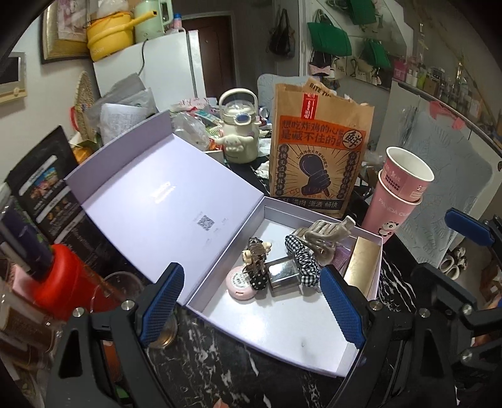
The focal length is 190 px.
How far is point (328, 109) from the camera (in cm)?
22.3
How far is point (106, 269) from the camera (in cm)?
27.3
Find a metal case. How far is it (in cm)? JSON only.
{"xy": [283, 276], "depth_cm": 25.4}
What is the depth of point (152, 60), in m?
0.572
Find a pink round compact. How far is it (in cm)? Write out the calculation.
Pixel: (240, 284)
Edge pixels: (232, 268), (246, 300)
Apparent span = √((246 - 232)² + (300 - 268)²) = 35 px
Actual span ≈ 5.1 cm
Depth = focal length × actual span / apparent span = 190 × 5.1 / 35 = 27.7 cm
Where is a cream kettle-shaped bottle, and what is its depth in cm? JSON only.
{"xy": [240, 132], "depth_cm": 42.8}
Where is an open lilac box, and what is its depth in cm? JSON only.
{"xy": [282, 333], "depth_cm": 22.9}
